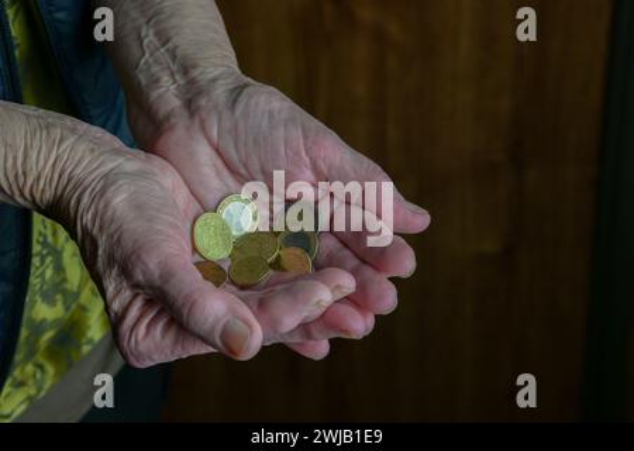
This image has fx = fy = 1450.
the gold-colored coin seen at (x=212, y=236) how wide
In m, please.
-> 0.024 metres
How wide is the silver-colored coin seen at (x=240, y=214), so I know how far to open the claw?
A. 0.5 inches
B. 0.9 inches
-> B. 0.9 inches
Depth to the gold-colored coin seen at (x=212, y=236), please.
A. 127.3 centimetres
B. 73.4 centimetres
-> B. 73.4 centimetres
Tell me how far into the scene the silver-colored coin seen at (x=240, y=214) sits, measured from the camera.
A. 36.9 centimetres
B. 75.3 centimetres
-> B. 75.3 centimetres
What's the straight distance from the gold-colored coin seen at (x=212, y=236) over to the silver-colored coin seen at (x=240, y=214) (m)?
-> 0.025 metres
